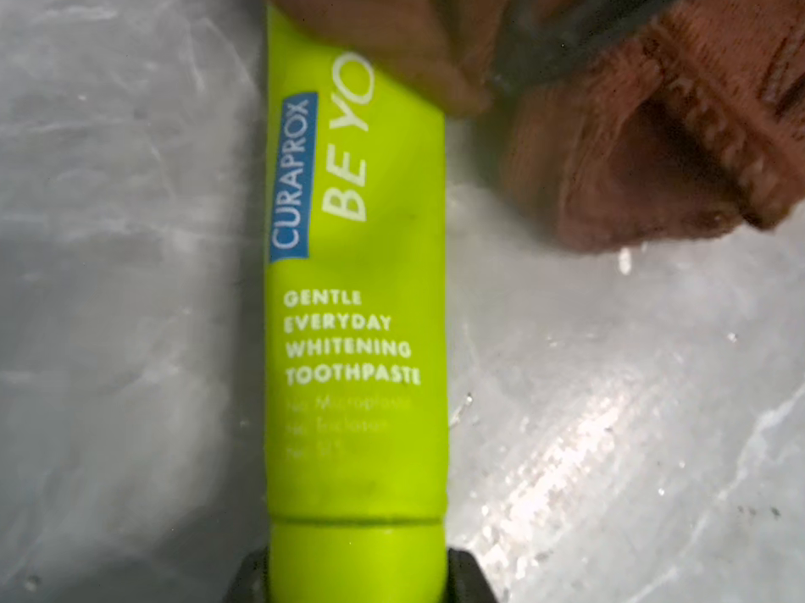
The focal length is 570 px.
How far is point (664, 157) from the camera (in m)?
0.123
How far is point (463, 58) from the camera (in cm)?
10.5
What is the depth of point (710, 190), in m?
0.119
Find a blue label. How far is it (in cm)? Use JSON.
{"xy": [297, 133], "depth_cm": 10.0}
